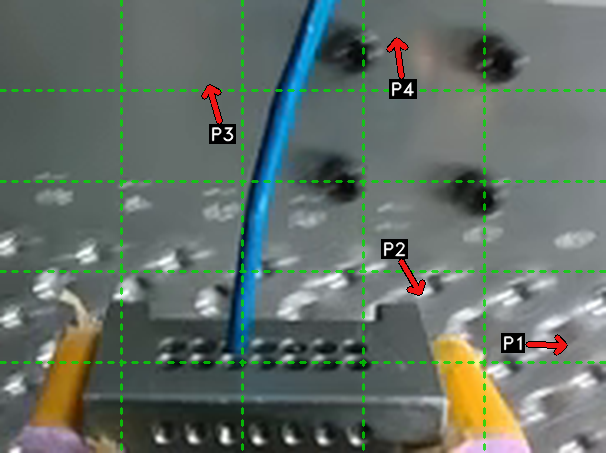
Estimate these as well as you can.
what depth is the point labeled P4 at Approximately 21.1 cm
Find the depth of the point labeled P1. Approximately 23.8 cm
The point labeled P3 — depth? Approximately 21.7 cm
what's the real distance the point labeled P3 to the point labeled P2 Approximately 6.8 cm
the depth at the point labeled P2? Approximately 23.5 cm
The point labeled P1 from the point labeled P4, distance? Approximately 8.4 cm
